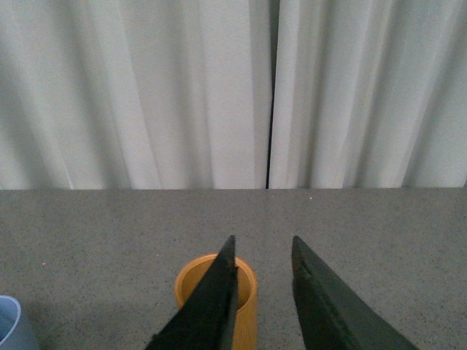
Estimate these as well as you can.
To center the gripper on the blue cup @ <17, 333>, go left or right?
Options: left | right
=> left
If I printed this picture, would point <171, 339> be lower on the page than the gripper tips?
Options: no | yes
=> yes
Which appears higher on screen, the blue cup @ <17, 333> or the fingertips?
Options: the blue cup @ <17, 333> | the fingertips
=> the fingertips
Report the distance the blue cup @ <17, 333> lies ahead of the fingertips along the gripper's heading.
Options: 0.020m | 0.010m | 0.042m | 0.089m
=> 0.089m
